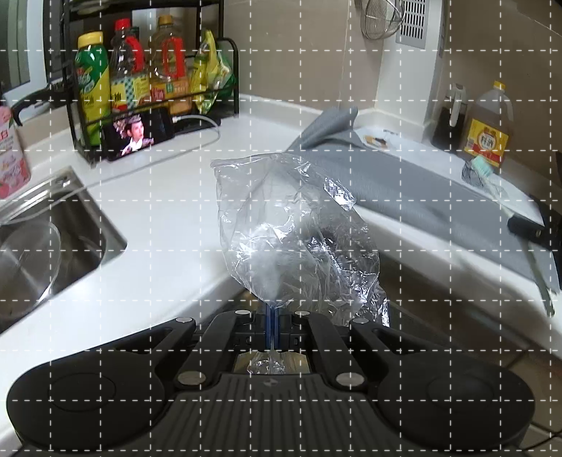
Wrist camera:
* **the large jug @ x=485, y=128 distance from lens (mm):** 526
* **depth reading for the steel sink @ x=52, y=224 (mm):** 314
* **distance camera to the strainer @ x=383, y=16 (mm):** 431
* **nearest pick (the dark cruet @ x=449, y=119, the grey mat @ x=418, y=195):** grey mat
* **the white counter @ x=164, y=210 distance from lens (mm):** 336
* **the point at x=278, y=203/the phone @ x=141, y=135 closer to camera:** point at x=278, y=203
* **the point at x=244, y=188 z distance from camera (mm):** 163
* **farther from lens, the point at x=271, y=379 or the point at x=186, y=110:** point at x=186, y=110
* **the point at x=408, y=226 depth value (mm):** 336
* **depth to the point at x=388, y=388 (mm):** 53
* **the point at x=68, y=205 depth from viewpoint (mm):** 351
